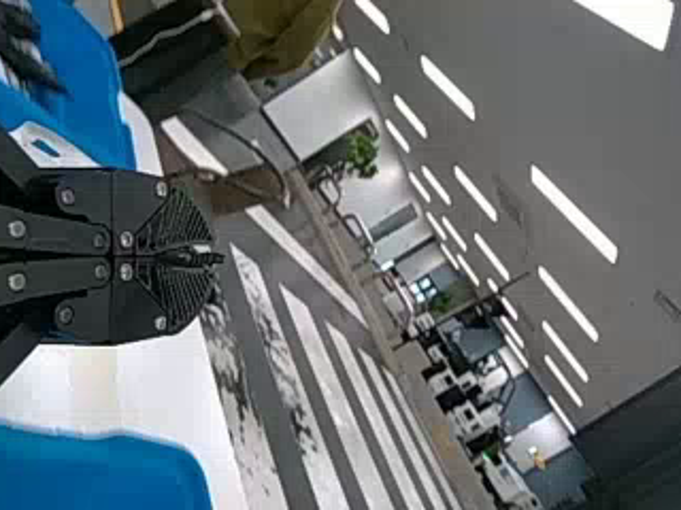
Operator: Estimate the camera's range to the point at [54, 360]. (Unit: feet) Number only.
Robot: 1.2
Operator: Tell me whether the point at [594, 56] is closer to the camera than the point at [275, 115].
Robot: Yes.
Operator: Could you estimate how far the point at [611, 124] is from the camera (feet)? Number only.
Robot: 10.1
